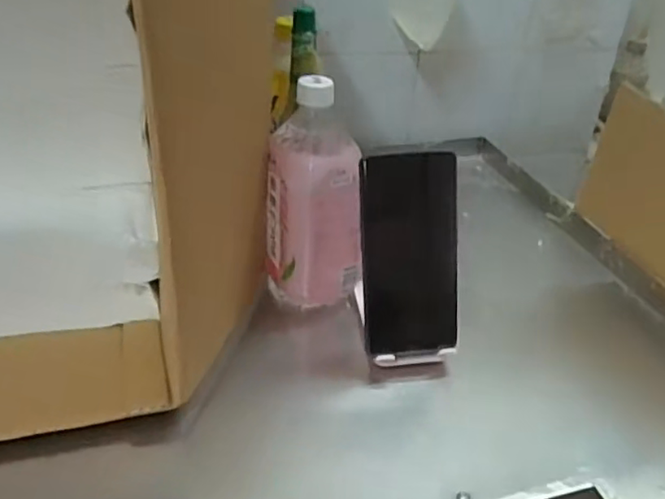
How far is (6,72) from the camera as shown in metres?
0.659

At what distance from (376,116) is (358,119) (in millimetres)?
26

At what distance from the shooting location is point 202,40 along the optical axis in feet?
1.137

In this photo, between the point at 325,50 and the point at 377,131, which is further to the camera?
the point at 377,131

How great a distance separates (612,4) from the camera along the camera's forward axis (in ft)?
2.638

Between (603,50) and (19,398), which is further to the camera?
(603,50)

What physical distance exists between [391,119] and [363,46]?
104mm

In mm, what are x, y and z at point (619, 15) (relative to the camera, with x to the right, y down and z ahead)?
(388, -317, 815)

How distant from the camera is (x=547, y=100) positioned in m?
0.842

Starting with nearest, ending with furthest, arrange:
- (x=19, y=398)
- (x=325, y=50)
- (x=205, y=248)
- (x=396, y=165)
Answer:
(x=205, y=248) → (x=396, y=165) → (x=19, y=398) → (x=325, y=50)

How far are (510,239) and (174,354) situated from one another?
41.5cm

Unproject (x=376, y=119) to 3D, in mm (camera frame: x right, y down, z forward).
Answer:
(58, -171, 793)

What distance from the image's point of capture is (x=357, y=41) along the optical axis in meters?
0.734

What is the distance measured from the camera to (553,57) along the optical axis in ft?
2.677

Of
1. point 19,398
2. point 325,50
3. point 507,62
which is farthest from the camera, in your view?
point 507,62

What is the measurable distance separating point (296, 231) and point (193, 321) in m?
0.134

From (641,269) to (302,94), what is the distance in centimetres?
36.3

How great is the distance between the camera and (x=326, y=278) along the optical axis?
549 millimetres

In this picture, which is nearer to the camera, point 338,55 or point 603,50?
point 338,55

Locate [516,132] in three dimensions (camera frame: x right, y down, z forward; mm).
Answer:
(258, -165, 844)

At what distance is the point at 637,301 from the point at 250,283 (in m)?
0.371

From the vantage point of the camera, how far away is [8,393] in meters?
0.533

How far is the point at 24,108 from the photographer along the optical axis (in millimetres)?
688
